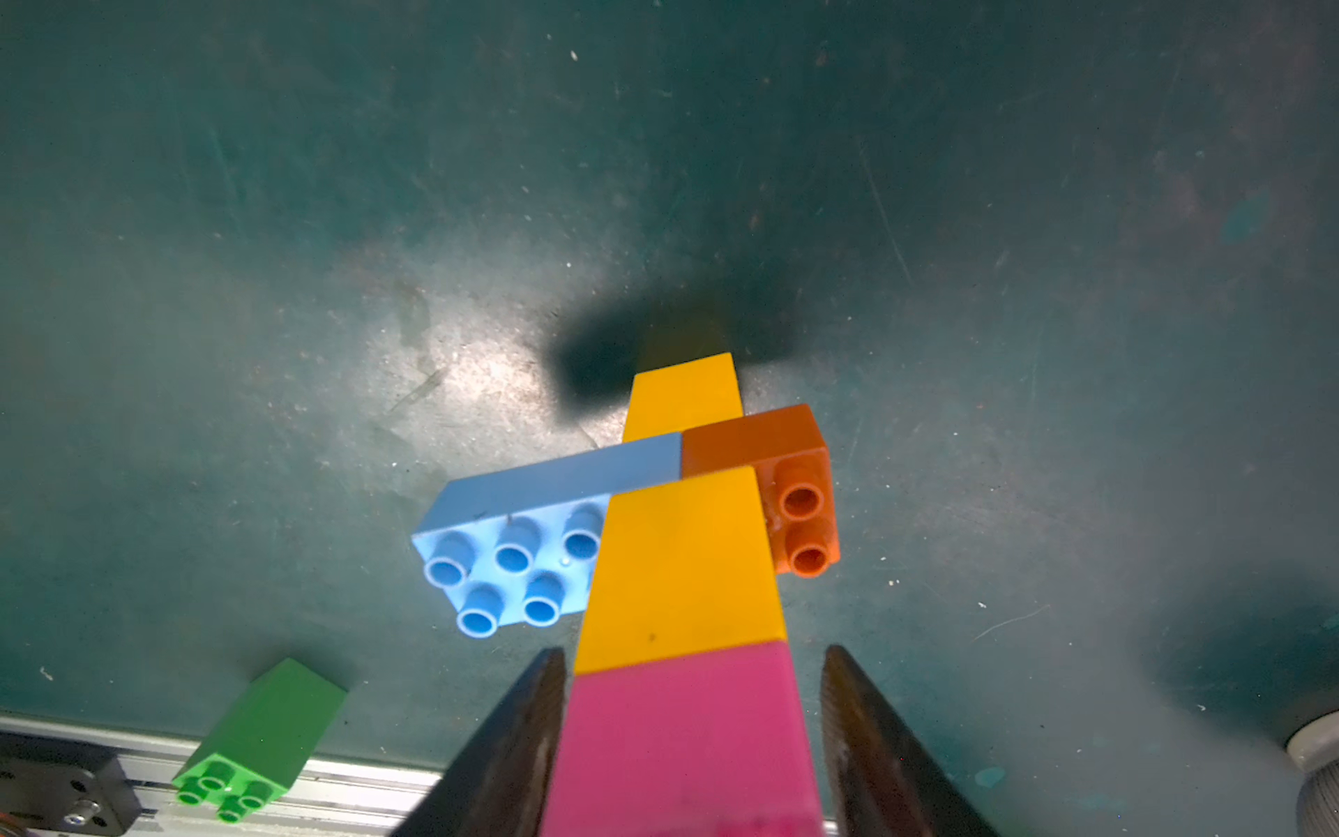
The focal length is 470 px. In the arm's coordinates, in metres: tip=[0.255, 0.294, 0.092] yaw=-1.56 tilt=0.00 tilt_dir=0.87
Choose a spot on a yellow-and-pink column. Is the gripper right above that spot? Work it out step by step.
Yellow-and-pink column: at (681, 559)
Spot straight below the gripper: (683, 456)
Error right in the image ~ 0.000 m
Error up in the image ~ 0.029 m, after correcting for the viewing angle (in raw pixels, the point is below the landing spot)
Image right, in the arm's axes = (cos(yaw), sin(yaw)) = (cos(-1.56), sin(-1.56)) = (0.011, -1.000)
Image up, in the arm's axes = (-sin(yaw), cos(yaw)) = (1.000, 0.011)
Move = error right * image right + error up * image up = 0.000 * (0.011, -1.000) + 0.029 * (1.000, 0.011) = (0.029, 0.000) m
Goal = tip + move = (0.255, 0.294) + (0.029, 0.000) = (0.284, 0.294) m
Length of the move = sqrt(0.029**2 + 0.000**2) = 0.029 m
Lined up (within 0.02 m)? 0.029 >= 0.02, so no
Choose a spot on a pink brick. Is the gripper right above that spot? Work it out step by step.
Pink brick: at (688, 739)
Spot straight below the gripper: (683, 456)
Error right in the image ~ 0.001 m
Error up in the image ~ 0.027 m, after correcting for the viewing angle (in raw pixels, the point is below the landing spot)
Image right, in the arm's axes = (cos(yaw), sin(yaw)) = (cos(-1.56), sin(-1.56)) = (0.011, -1.000)
Image up, in the arm's axes = (-sin(yaw), cos(yaw)) = (1.000, 0.011)
Move = error right * image right + error up * image up = 0.001 * (0.011, -1.000) + 0.027 * (1.000, 0.011) = (0.027, -0.001) m
Goal = tip + move = (0.255, 0.294) + (0.027, -0.001) = (0.282, 0.293) m
Length of the move = sqrt(0.027**2 + (-0.001)**2) = 0.027 m
Lined up (within 0.02 m)? 0.027 >= 0.02, so no
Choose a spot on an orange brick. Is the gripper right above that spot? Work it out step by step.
Orange brick: at (782, 471)
Spot straight below the gripper: (683, 456)
Error right in the image ~ 0.021 m
Error up in the image ~ 0.033 m, after correcting for the viewing angle (in raw pixels, the point is below the landing spot)
Image right, in the arm's axes = (cos(yaw), sin(yaw)) = (cos(-1.56), sin(-1.56)) = (0.011, -1.000)
Image up, in the arm's axes = (-sin(yaw), cos(yaw)) = (1.000, 0.011)
Move = error right * image right + error up * image up = 0.021 * (0.011, -1.000) + 0.033 * (1.000, 0.011) = (0.033, -0.021) m
Goal = tip + move = (0.255, 0.294) + (0.033, -0.021) = (0.288, 0.273) m
Length of the move = sqrt(0.033**2 + (-0.021)**2) = 0.039 m
Lined up (within 0.02 m)? 0.039 >= 0.02, so no
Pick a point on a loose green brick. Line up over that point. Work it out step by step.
Loose green brick: at (260, 732)
Spot straight below the gripper: (683, 456)
Error right in the image ~ -0.174 m
Error up in the image ~ -0.110 m
Image right, in the arm's axes = (cos(yaw), sin(yaw)) = (cos(-1.56), sin(-1.56)) = (0.011, -1.000)
Image up, in the arm's axes = (-sin(yaw), cos(yaw)) = (1.000, 0.011)
Move = error right * image right + error up * image up = -0.174 * (0.011, -1.000) + (-0.110) * (1.000, 0.011) = (-0.112, 0.173) m
Goal = tip + move = (0.255, 0.294) + (-0.112, 0.173) = (0.143, 0.467) m
Length of the move = sqrt((-0.112)**2 + 0.173**2) = 0.206 m
Lined up before the move (within 0.02 m)? 0.206 >= 0.02, so no
